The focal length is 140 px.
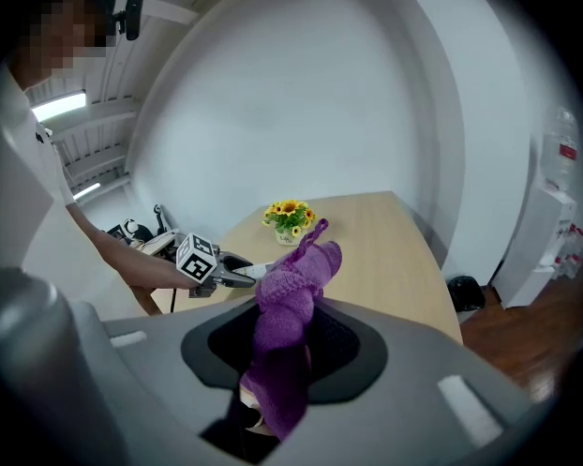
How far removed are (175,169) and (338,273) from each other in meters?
2.076

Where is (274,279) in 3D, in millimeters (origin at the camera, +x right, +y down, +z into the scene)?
(-12, 32, 93)

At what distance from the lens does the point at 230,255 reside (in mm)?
390

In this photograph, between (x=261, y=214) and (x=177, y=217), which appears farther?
(x=177, y=217)

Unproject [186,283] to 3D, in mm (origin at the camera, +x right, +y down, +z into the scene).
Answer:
(-254, 125, 289)

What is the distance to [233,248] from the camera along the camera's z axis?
25.53 inches

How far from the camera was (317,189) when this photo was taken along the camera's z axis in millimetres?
902

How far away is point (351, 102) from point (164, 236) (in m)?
2.135

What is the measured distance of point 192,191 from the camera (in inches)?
57.16

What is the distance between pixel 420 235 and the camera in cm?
36.3

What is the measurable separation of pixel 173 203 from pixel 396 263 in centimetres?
260.1

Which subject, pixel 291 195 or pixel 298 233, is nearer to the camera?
pixel 298 233

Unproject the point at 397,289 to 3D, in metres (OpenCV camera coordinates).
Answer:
(0.234, 0.125, 0.260)

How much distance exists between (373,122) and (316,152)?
0.360 metres

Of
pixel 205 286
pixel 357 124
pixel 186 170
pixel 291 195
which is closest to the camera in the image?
pixel 205 286

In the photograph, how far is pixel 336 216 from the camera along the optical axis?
2.104 ft

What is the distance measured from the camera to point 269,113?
0.733m

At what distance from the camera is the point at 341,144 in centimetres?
69.1

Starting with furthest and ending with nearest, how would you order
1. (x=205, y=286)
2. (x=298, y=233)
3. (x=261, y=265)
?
1. (x=298, y=233)
2. (x=261, y=265)
3. (x=205, y=286)

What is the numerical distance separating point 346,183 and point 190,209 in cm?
190.5

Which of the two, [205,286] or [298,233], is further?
[298,233]

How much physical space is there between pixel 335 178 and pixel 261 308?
2.865 ft

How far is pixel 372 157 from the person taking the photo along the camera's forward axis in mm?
660
